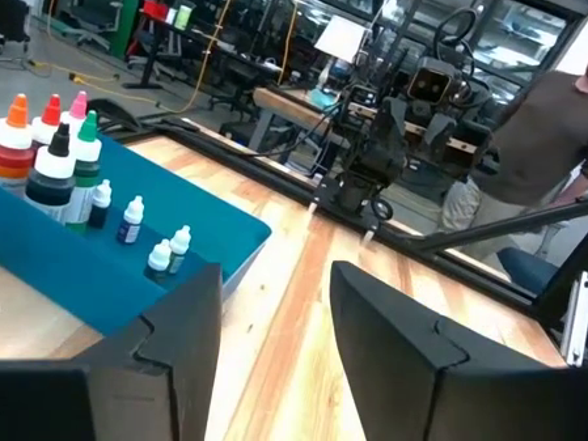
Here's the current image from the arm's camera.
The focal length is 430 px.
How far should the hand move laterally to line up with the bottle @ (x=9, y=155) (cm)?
Roughly 19.0 cm left.
